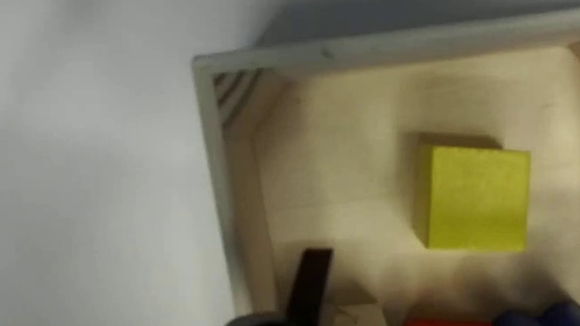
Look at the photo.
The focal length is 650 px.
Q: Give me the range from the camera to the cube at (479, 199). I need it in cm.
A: 18.6
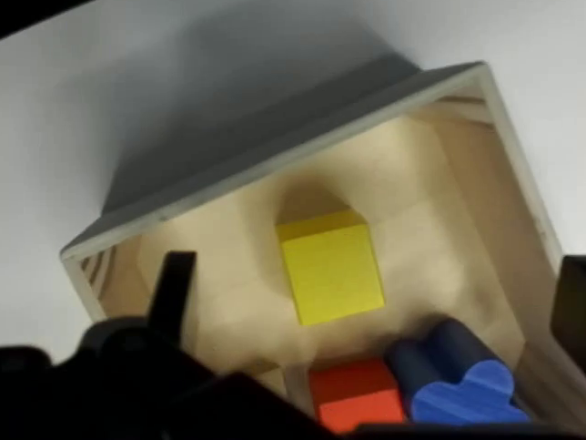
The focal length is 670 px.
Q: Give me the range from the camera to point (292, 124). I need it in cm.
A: 24.7
